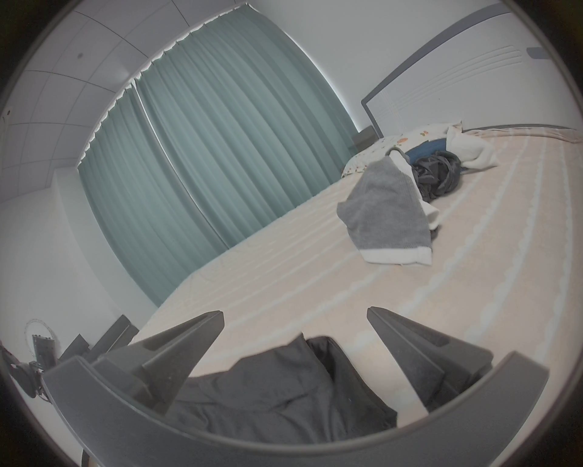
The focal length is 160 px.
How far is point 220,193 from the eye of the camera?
140.3 centimetres

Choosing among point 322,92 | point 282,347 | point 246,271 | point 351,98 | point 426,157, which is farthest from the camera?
point 322,92

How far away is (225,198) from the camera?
1422mm

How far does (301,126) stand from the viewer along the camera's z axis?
1273 millimetres

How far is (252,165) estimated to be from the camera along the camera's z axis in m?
1.346

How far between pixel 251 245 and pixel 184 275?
1403mm

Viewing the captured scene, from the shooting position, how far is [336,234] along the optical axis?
402 millimetres

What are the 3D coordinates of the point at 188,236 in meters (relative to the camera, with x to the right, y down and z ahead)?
(-1.094, 0.028, 1.502)

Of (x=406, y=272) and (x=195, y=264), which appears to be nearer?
(x=406, y=272)

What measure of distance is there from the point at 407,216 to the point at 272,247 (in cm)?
48.2

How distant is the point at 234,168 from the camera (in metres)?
1.343

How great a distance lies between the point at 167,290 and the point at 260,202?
177.4cm

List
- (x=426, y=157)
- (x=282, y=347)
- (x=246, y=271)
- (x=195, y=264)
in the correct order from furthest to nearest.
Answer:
(x=195, y=264)
(x=246, y=271)
(x=426, y=157)
(x=282, y=347)

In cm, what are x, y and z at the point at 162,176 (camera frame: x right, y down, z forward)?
(-132.7, -58.8, 129.5)

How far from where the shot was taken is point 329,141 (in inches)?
52.44

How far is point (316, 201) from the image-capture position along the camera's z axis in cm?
90.3

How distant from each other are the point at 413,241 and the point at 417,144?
0.574m

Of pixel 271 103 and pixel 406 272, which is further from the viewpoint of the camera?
pixel 271 103

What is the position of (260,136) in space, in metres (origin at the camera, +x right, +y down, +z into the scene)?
(-0.278, -0.870, 1.272)

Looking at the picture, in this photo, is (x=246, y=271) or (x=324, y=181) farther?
(x=324, y=181)

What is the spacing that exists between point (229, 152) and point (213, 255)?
105.5cm

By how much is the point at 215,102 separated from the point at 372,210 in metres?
1.710

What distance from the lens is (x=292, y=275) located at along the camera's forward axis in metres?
0.352
